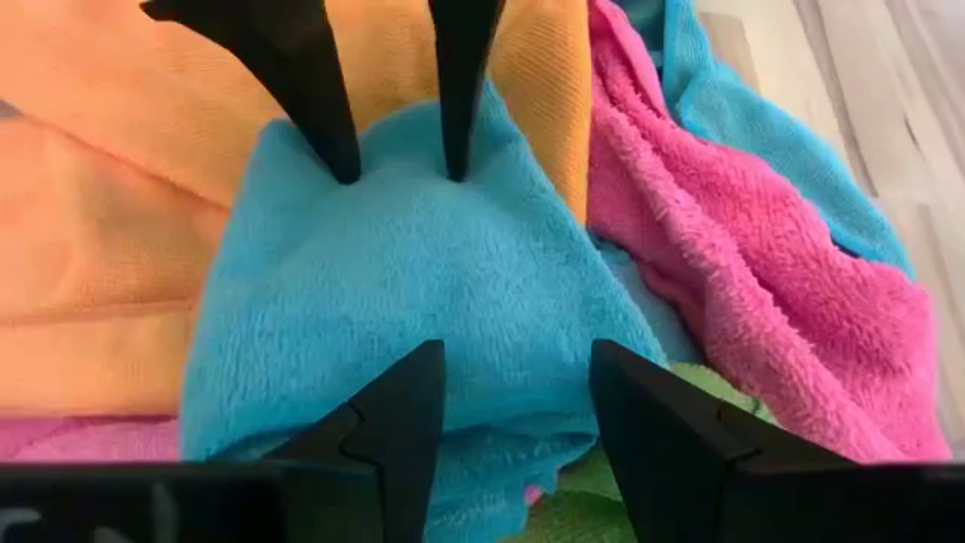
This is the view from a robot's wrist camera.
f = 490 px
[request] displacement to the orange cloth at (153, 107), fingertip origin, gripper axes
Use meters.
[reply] left 0.14; up 0.05; forward 0.11
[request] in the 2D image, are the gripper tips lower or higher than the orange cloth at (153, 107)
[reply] lower
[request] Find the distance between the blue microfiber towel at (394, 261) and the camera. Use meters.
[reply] 0.12
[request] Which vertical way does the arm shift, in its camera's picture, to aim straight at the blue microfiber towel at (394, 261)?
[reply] up
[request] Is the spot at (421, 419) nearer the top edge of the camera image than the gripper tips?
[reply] no
